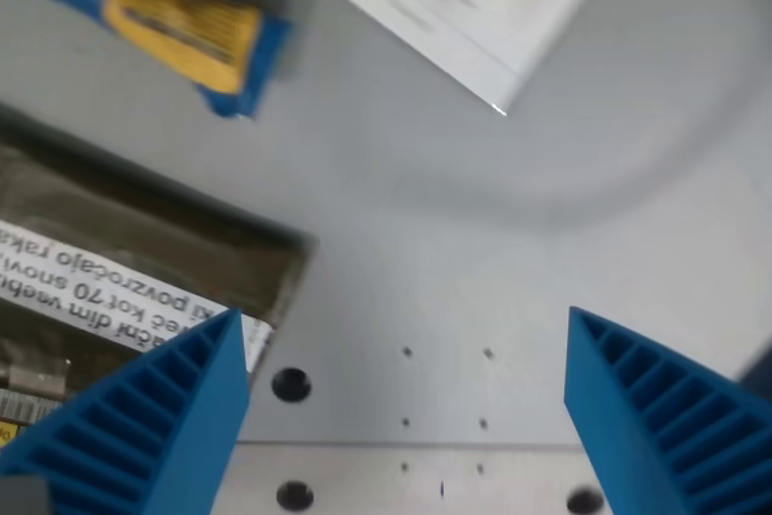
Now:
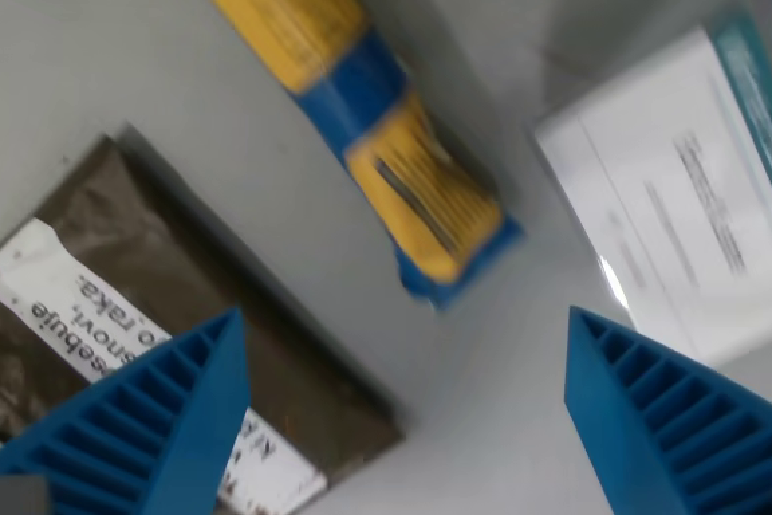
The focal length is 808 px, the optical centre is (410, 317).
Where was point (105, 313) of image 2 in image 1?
[22, 250]
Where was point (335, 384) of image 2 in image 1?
[225, 232]
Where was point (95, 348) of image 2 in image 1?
[32, 284]
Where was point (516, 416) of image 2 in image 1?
[391, 198]
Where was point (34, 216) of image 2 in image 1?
out of view
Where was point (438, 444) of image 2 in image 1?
[342, 252]
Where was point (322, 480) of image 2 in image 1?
[265, 324]
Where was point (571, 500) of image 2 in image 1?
[479, 255]
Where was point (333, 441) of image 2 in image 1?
[251, 284]
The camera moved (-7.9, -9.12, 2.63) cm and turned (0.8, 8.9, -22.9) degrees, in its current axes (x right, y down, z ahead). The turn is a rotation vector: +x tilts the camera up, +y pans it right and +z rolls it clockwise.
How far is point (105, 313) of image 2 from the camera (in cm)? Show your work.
Same point in image 1: (22, 250)
Lens distortion: small
Without the rotation = (22, 250) rotated by (-0.8, -8.9, 22.9) degrees = (-80, 71)
Parallax in y = 71 - 313 = -242 px
Pixels from centre = 71 - 317 = -246 px
Depth = (focal length * move down - pixels from centre * move ahead) / parallax = (808 * (-9.12) - (-246) * 2.63) / (-242) = (-7368.96 - (-646.98)) / (-242) = -6721.98 / (-242) = 27.8 cm
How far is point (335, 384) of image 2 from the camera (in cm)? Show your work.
Same point in image 1: (225, 232)
Lens distortion: small
Without the rotation = (225, 232) rotated by (-0.8, -8.9, 22.9) degrees = (140, 146)
Parallax in y = 146 - 384 = -238 px
Pixels from centre = 146 - 317 = -171 px
Depth = (focal length * move down - pixels from centre * move ahead) / parallax = (808 * (-9.12) - (-171) * 2.63) / (-238) = (-7368.96 - (-449.73)) / (-238) = -6919.23 / (-238) = 29.1 cm
